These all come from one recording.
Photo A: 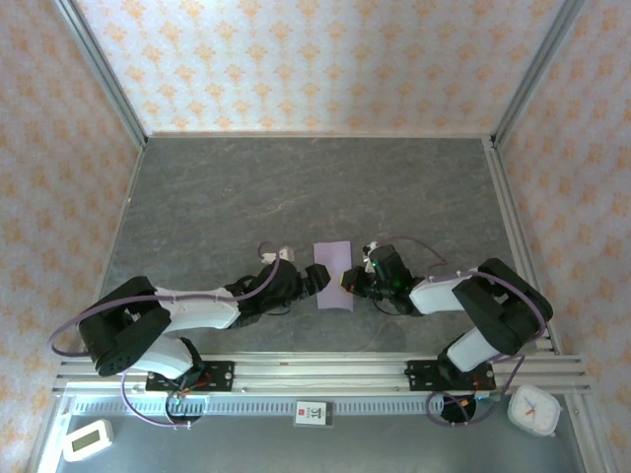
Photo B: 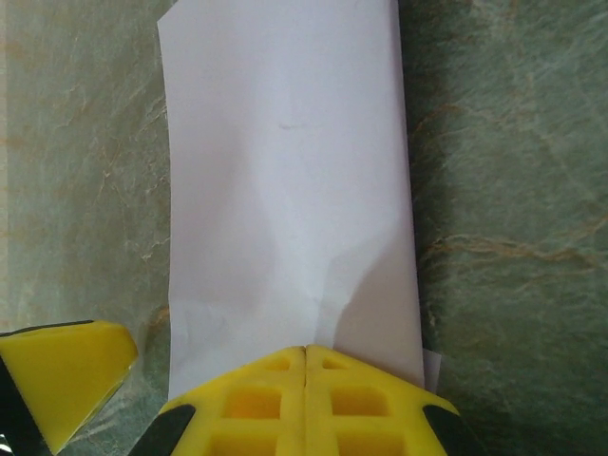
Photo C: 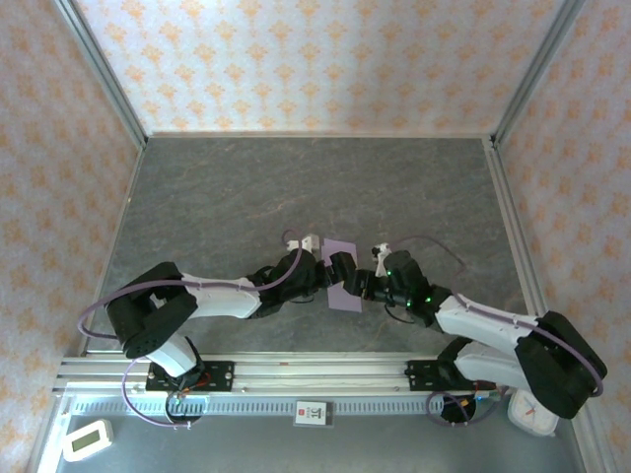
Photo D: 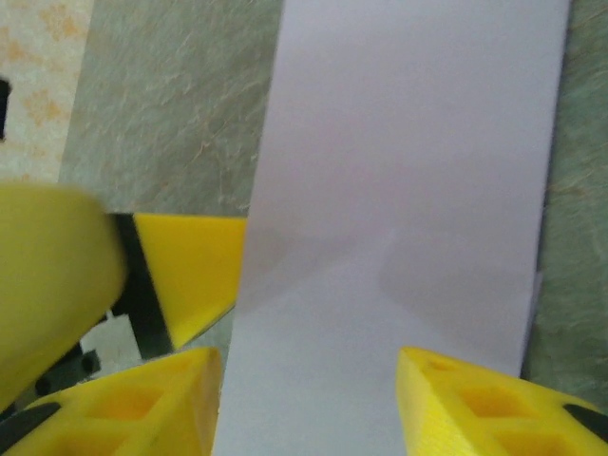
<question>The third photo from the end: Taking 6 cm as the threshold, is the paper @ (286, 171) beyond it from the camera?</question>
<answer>yes</answer>
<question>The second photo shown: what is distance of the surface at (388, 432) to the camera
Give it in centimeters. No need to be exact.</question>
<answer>6 cm</answer>
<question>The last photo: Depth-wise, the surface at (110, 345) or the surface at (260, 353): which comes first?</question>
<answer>the surface at (260, 353)</answer>
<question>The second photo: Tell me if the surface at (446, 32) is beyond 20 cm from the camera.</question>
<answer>no</answer>
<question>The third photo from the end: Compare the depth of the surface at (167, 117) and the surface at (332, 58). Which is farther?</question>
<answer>the surface at (167, 117)</answer>
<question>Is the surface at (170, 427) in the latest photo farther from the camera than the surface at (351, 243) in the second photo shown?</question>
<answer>no</answer>
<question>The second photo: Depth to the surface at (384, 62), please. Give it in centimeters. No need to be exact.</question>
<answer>8 cm</answer>
